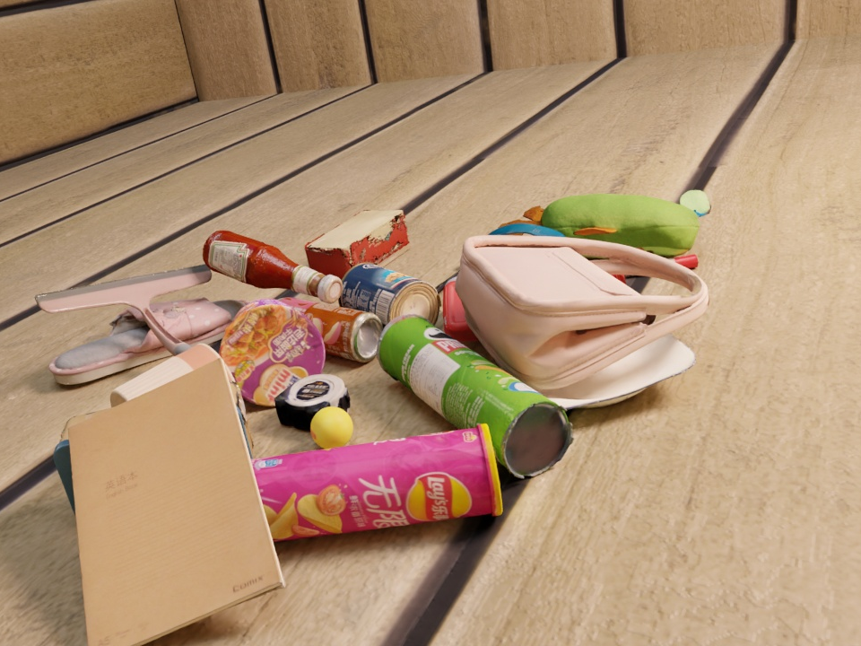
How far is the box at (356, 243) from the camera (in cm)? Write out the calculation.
Edges: (307, 262), (407, 226)
Actual span parallel to the image plane: about 15.7 cm
Apparent span = sqrt((407 - 307)^2 + (262 - 226)^2) = 106 px
Focal length: about 820 px
Depth = focal length * actual span / apparent span = 820 * 15.7 / 106 = 121.5 cm
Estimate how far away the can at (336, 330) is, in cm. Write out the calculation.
Edges: (277, 299), (384, 326)
Actual span parallel to the image plane: about 13.0 cm
Apparent span = sqrt((384 - 277)^2 + (326 - 299)^2) = 110 px
Depth = focal length * actual span / apparent span = 820 * 13.0 / 110 = 96.9 cm
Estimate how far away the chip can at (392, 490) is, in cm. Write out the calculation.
Edges: (262, 504), (498, 469)
Actual span parallel to the image plane: about 18.9 cm
Apparent span = sqrt((498 - 262)^2 + (504 - 469)^2) = 239 px
Depth = focal length * actual span / apparent span = 820 * 18.9 / 239 = 64.8 cm
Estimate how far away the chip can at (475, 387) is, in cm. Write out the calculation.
Edges: (381, 334), (563, 455)
Actual span parallel to the image plane: about 20.4 cm
Apparent span = sqrt((563 - 381)^2 + (455 - 334)^2) = 219 px
Depth = focal length * actual span / apparent span = 820 * 20.4 / 219 = 76.4 cm
